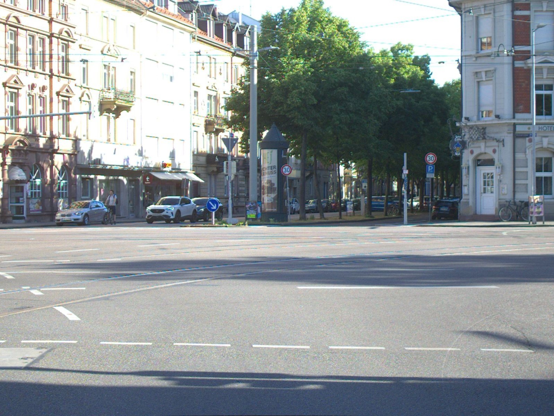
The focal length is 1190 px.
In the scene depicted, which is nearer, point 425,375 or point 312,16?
point 425,375

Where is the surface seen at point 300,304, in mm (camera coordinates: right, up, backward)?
(283, -1189, -14687)

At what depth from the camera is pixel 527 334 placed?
1230 centimetres

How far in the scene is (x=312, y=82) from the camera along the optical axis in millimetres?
66110

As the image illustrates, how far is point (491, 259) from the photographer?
23.4 meters

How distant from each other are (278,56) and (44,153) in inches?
599

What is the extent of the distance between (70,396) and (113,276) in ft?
35.0

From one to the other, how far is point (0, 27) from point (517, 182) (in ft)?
97.5

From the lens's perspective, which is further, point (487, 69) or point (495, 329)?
point (487, 69)

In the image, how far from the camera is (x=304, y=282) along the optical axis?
59.1 feet

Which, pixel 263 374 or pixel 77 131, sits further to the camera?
pixel 77 131

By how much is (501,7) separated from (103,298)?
46740mm

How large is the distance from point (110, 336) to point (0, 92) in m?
57.2

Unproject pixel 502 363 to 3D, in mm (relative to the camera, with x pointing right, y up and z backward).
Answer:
(1940, -1328, -10240)

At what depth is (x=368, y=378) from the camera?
30.6 ft

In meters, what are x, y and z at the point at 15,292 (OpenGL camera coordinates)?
(-3.55, -1.14, -16.03)

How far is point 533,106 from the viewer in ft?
190

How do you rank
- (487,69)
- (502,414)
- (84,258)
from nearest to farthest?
(502,414) < (84,258) < (487,69)

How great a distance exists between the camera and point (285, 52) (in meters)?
70.1

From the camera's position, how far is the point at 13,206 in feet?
221

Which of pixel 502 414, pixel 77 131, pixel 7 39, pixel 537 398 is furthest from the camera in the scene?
pixel 77 131

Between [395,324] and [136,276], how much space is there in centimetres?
703

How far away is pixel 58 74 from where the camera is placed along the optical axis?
2862 inches
